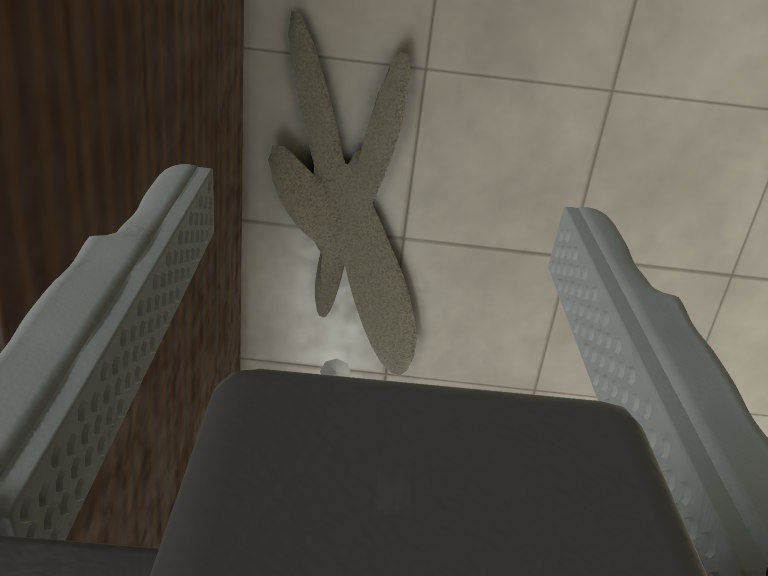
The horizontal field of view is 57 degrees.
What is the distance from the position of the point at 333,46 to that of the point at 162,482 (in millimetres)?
695

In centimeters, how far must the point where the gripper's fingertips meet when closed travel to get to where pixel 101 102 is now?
48.2

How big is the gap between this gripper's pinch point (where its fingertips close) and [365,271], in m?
1.11

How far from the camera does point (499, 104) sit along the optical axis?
3.778 feet

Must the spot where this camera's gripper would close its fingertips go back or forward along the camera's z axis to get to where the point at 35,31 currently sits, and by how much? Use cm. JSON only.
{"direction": "forward", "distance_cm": 28.7}

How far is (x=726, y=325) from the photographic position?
1.33m

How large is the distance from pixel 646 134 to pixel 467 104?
0.30 m

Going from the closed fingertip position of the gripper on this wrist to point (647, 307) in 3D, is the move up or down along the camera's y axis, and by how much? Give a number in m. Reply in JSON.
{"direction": "down", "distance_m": 0.020}

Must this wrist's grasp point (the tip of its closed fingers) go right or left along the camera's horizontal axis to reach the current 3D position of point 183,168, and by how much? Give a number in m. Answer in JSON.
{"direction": "left", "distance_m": 0.045}

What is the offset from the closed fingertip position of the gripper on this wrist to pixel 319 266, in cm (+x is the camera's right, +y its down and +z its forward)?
(-11.9, -2.3, 112.7)

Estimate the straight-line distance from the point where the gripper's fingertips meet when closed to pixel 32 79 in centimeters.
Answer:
38.7

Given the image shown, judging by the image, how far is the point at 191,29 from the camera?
794 mm

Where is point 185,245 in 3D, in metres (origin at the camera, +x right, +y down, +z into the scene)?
(-0.040, -0.009, 0.143)

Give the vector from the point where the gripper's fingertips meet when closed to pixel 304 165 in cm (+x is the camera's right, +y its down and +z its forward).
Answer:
(-13.3, -18.8, 101.4)

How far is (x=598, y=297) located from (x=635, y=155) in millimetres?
1136

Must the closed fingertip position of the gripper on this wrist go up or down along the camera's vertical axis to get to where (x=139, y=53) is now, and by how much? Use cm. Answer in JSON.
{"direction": "up", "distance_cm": 19.6}

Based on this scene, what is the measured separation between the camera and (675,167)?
46.88 inches

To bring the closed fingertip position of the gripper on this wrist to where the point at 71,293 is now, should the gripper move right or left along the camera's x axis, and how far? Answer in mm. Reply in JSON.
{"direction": "left", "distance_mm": 50}

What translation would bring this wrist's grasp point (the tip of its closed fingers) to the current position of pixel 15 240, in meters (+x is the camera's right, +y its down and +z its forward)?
(-0.240, -0.014, 0.291)

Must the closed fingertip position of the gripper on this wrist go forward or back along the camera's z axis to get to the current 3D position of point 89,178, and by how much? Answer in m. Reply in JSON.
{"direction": "forward", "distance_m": 0.396}
